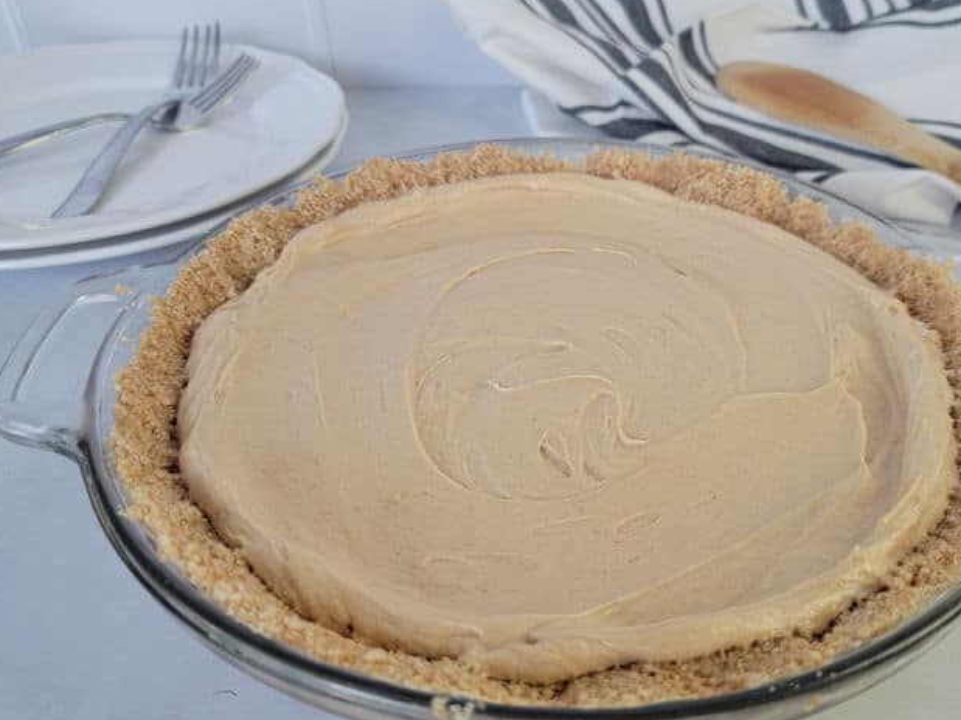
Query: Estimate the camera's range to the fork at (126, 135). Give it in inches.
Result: About 21 in from the camera.
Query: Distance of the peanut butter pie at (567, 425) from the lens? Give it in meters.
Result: 0.38 m or so.
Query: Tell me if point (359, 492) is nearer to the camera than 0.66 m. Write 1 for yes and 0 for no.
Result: 1
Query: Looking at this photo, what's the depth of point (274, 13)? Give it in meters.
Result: The camera is 0.60 m from point (274, 13).
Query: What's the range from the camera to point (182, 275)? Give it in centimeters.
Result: It's about 42 cm away.
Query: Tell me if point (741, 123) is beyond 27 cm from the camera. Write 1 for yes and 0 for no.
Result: 1
